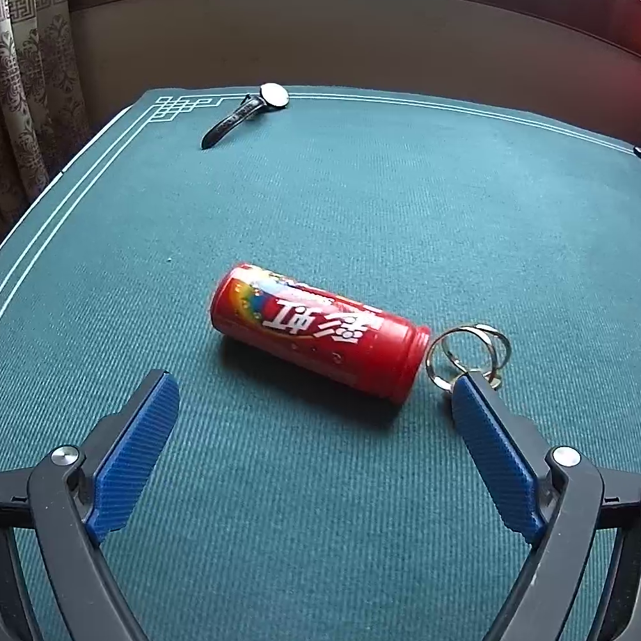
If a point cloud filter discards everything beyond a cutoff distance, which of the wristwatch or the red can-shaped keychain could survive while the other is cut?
The red can-shaped keychain

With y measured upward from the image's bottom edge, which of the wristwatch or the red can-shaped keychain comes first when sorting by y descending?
The wristwatch

